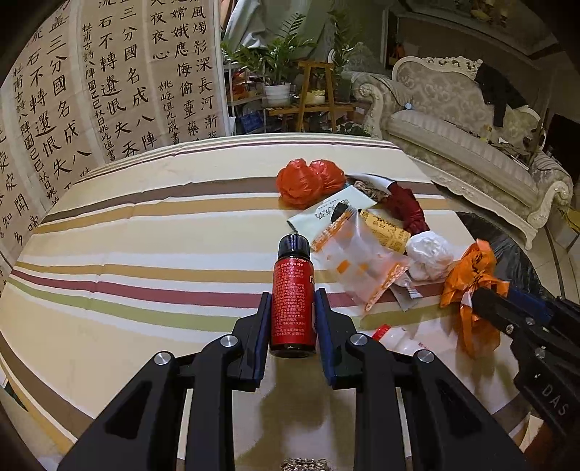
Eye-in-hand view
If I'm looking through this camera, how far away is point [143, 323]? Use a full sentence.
The z-distance from the camera to point [143, 323] is 13.4 cm.
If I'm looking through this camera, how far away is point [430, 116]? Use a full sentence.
The z-distance from the camera to point [430, 116] is 122.5 cm.
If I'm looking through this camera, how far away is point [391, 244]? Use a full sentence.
The z-distance from the camera to point [391, 244] is 16.6 cm.
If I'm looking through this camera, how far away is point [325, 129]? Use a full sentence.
The z-distance from the camera to point [325, 129] is 127.0 cm.
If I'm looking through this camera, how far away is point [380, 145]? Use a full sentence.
The z-distance from the camera to point [380, 145] is 35.7 cm.
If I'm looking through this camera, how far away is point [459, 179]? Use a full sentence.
The z-distance from the camera to point [459, 179] is 117.5 cm.
